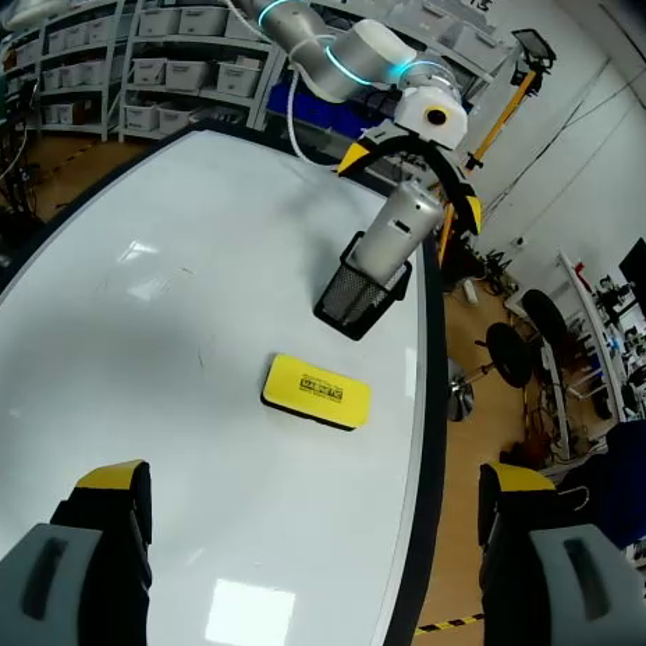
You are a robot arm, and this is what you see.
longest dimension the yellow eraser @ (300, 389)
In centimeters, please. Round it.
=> 11 cm
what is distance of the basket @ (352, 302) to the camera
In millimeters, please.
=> 328 mm
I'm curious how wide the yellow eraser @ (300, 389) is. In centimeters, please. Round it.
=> 5 cm
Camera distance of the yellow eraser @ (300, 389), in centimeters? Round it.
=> 29 cm
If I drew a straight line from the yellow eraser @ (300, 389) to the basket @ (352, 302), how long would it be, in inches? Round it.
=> 5 in
